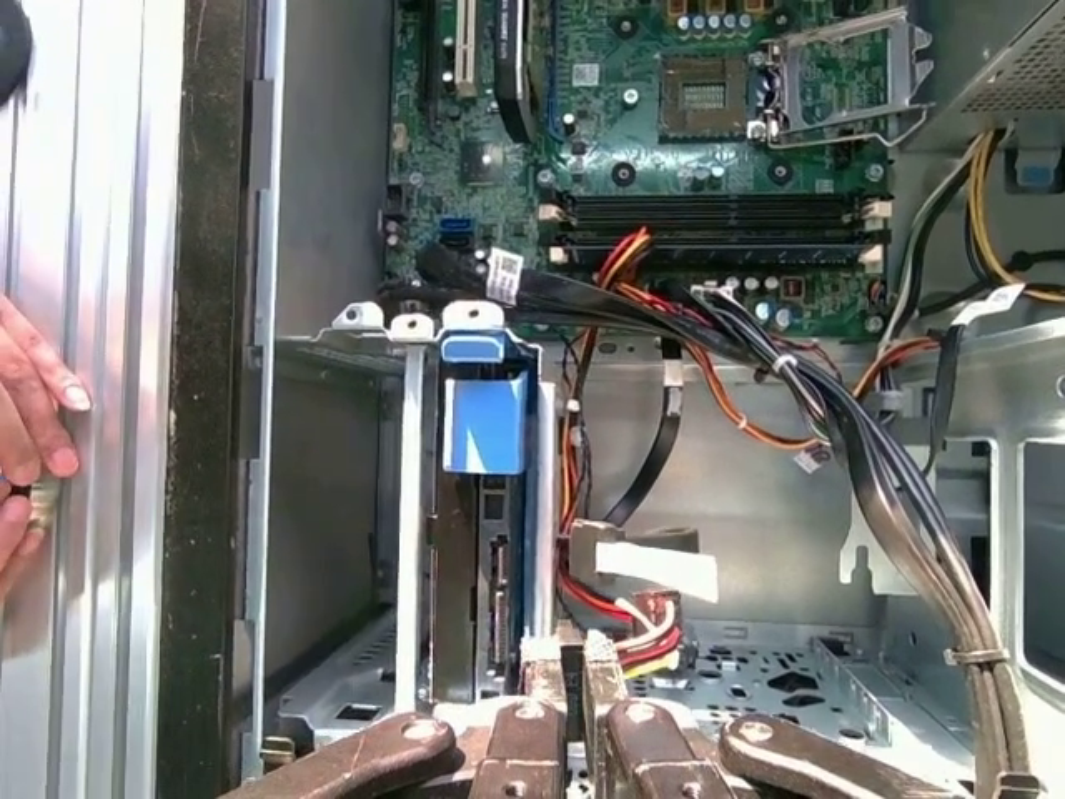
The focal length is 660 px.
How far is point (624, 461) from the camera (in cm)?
33.8
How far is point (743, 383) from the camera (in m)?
0.33
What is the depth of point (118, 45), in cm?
37.8
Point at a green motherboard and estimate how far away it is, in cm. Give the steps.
Position in the image: (644, 87)
Opposite edges: (390, 169), (889, 169)
Size in pixels = 889 − 390 = 499 px
Actual size ≈ 24.3 cm
Depth = focal length × actual size ÷ size in pixels = 660 × 24.3 ÷ 499 = 32.1 cm
